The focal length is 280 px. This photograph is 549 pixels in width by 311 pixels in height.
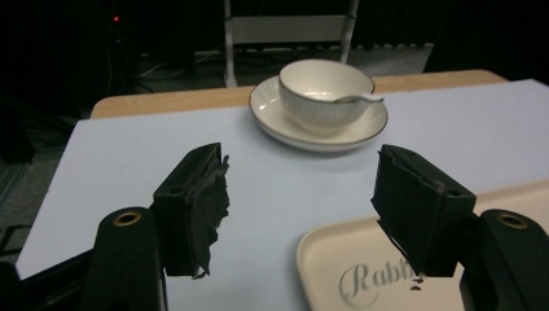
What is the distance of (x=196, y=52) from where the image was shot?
6.640ft

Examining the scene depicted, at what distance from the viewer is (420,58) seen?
2.31 meters

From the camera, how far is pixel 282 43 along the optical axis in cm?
217.8

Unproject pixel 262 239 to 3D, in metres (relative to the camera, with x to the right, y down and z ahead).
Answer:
(-0.011, 0.073, 0.248)

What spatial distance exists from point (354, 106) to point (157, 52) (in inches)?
69.68

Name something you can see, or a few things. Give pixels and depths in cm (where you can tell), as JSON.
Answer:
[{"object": "white cup", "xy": [326, 93]}, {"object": "spoon", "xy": [352, 99], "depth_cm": 30.0}, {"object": "white saucer", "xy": [319, 140]}]

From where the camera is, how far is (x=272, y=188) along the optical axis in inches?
11.59

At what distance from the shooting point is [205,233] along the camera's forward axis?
0.08 meters

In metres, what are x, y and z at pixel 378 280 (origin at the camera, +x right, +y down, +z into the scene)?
(0.083, 0.099, 0.222)

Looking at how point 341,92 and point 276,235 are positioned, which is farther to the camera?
point 341,92

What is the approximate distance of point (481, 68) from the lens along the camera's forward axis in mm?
1317

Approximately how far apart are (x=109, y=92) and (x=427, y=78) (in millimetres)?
1332

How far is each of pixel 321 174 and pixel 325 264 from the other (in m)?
0.11

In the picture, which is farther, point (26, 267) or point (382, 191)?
point (26, 267)

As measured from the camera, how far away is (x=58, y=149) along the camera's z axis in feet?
4.06

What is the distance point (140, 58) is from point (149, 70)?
0.17m

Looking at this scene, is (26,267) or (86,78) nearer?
(26,267)

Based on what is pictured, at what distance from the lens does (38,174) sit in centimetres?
113.0
